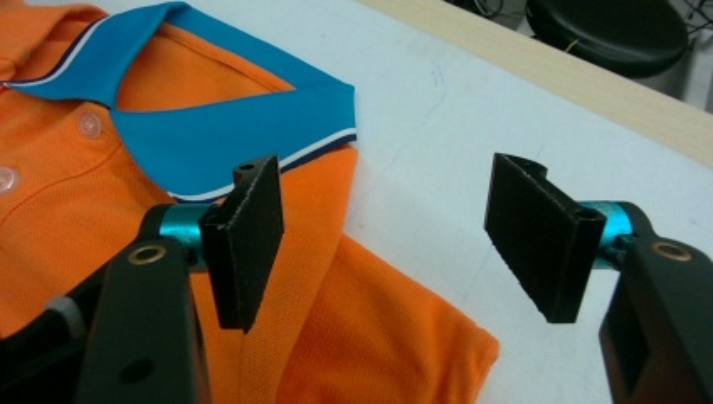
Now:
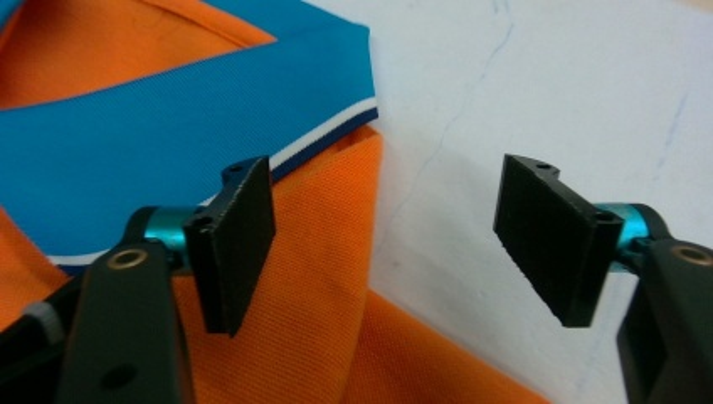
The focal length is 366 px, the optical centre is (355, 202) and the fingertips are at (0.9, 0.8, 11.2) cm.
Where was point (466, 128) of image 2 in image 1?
[411, 152]
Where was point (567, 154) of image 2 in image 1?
[471, 172]
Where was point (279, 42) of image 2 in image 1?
[297, 90]
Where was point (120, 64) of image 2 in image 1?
[187, 95]
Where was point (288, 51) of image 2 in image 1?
[302, 95]
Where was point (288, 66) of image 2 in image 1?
[302, 106]
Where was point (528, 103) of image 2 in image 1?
[451, 140]
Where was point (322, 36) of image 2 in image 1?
[324, 88]
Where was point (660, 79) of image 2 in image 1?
[530, 133]
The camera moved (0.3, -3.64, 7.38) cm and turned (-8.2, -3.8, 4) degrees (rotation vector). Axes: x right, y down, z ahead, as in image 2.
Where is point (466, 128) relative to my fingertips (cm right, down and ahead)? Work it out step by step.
In image 1: (411, 152)
Lens distortion: small
Without the rotation = (411, 152) rotated by (8.2, 3.8, -4) degrees = (433, 91)
Shift in y = 91 - 128 = -37 px
Pixels from centre = 91 - 202 = -111 px
Depth = (focal length * move down - pixels from centre * move ahead) / shift = (366 * (-3.64) - (-111) * 7.38) / (-37) = (-1332.24 - (-819.18)) / (-37) = -513.06 / (-37) = 13.9 cm
Right of the camera = (x - centre x) * depth / focal length = (466 - 355) * 13.9 / 366 = 4.2 cm
Down from the camera = (y - centre y) * depth / focal length = (128 - 202) * 13.9 / 366 = -2.8 cm
From the fingertips = (right, down, depth) - fingertips = (4.2, -2.8, 13.9) - (0.9, 0.8, 11.2) = (3.3, -3.6, 2.7) cm
Between the fingers? no
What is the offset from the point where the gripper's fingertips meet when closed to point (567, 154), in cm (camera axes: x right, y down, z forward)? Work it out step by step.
In image 1: (471, 172)
Lens distortion: small
Without the rotation = (471, 172) rotated by (8.2, 3.8, -4) degrees = (497, 108)
Shift in x = 497 - 567 = -70 px
Pixels from centre = 497 - 355 = 142 px
Depth = (focal length * move right - pixels from centre * move ahead) / shift = (366 * 0.3 - 142 * 7.38) / (-70) = (109.8 - 1047.96) / (-70) = -938.16 / (-70) = 13.4 cm
Right of the camera = (x - centre x) * depth / focal length = (567 - 355) * 13.4 / 366 = 7.8 cm
Down from the camera = (y - centre y) * depth / focal length = (154 - 202) * 13.4 / 366 = -1.8 cm
From the fingertips = (right, down, depth) - fingertips = (7.8, -1.8, 13.4) - (0.9, 0.8, 11.2) = (6.9, -2.6, 2.2) cm
Between the fingers? no
